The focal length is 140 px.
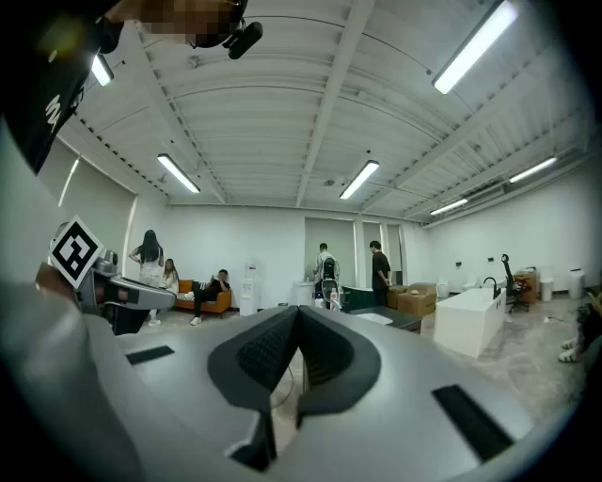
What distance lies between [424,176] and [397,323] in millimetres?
3023

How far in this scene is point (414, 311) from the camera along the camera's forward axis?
7.624 ft

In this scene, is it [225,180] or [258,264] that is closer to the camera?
[225,180]

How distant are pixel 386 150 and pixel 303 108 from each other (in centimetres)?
140.0

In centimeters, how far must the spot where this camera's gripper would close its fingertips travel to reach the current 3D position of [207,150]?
268.2

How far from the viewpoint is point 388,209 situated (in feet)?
13.053

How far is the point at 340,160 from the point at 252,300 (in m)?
3.174

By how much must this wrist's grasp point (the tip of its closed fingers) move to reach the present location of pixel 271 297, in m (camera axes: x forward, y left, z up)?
(3.105, 0.727, -1.355)

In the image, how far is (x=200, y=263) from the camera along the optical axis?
122.26 inches

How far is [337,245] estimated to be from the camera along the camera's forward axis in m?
3.860

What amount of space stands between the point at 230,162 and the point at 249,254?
2100mm

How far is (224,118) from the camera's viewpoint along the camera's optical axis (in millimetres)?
1312

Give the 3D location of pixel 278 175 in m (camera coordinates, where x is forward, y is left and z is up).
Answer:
(2.614, 0.452, 1.238)

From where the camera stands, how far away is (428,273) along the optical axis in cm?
395.3

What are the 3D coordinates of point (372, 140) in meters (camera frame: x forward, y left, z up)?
(1.679, -1.018, 1.414)

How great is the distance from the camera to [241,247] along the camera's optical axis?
3.359 m

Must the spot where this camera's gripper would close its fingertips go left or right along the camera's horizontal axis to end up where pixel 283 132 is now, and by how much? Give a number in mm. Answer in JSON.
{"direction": "left", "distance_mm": 241}

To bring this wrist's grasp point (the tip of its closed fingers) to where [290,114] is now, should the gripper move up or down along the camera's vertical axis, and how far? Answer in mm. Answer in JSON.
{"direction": "up", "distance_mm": 1537}

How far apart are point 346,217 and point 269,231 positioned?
2.217 m

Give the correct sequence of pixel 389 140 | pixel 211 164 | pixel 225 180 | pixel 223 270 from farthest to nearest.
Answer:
pixel 223 270
pixel 225 180
pixel 211 164
pixel 389 140

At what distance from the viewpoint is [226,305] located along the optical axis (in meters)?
2.735

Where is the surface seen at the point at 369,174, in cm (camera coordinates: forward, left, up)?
(199.1, -104.9, 100.8)

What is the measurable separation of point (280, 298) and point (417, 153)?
4.002 meters

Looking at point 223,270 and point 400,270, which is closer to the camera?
point 223,270

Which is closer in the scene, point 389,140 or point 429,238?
point 389,140

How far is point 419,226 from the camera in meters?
4.322

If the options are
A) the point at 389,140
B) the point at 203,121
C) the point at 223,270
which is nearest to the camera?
the point at 203,121
